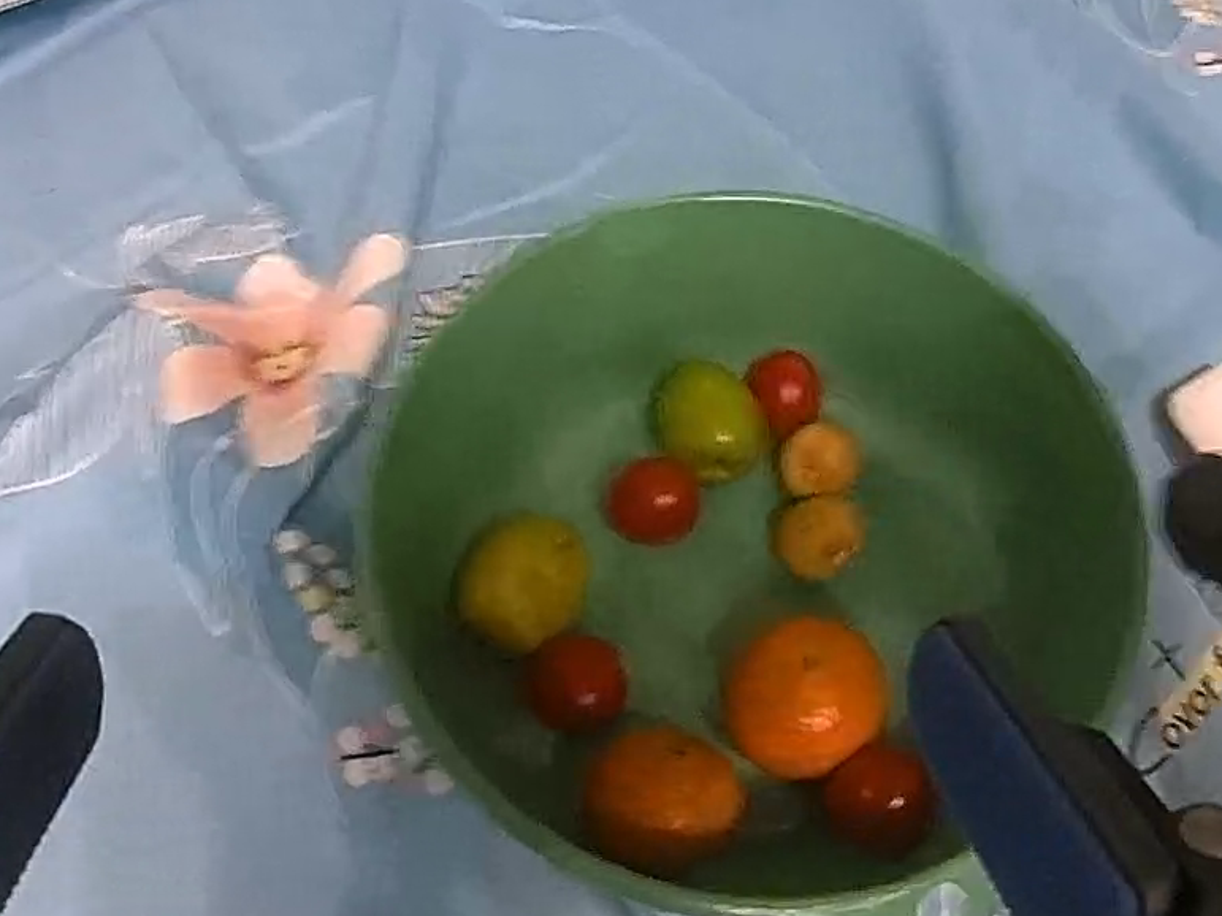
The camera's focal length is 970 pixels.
After turning the printed photo 180 degrees, which side of the brownish-yellow round fruit at (817, 539) is the green fruit at (517, 588) on, right or left?
Answer:
right
To blur out the part of the green bowl at (1002, 496) for privacy, which half of the image can stay sharp, left or right?
Answer:
left
If the camera turned away from the brownish-yellow round fruit at (817, 539) by mistake, from which edge of the view would the brownish-yellow round fruit at (817, 539) leave, left or right?
Answer:
right
